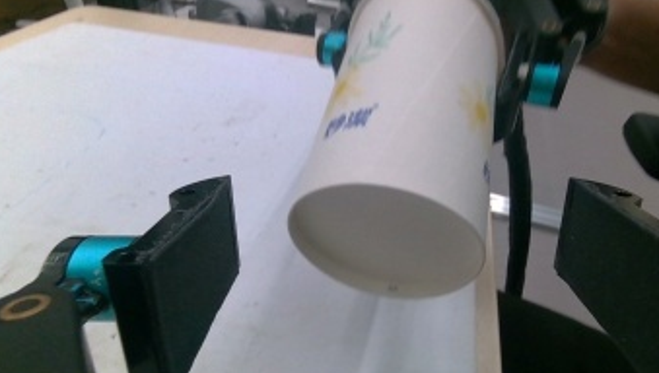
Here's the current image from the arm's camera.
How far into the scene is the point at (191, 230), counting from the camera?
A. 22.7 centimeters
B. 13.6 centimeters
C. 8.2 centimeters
C. 8.2 centimeters

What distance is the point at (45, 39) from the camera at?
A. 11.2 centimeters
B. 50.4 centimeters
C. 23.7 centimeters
B. 50.4 centimeters

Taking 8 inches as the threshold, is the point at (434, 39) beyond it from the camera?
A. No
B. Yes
A. No

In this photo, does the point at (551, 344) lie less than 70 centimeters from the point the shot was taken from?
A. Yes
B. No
A. Yes

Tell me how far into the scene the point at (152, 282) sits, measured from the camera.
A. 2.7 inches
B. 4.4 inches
A. 2.7 inches

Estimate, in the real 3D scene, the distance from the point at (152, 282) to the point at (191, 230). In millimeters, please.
15 millimeters

